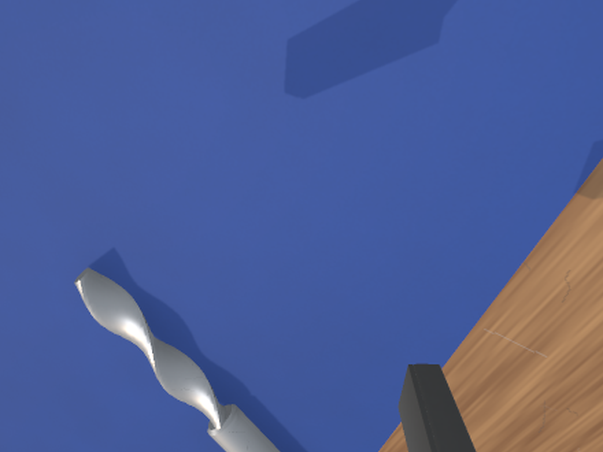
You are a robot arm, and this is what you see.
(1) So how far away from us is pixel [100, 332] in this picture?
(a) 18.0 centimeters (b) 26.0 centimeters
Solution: (a) 18.0 centimeters
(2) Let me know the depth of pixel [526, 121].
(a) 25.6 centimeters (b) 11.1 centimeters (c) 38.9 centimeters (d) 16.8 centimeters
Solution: (b) 11.1 centimeters
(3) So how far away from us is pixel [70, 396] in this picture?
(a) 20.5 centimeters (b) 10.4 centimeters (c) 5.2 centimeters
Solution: (a) 20.5 centimeters
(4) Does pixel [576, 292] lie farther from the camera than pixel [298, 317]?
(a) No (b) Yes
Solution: (a) No
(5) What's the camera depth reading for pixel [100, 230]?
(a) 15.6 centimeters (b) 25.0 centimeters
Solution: (a) 15.6 centimeters
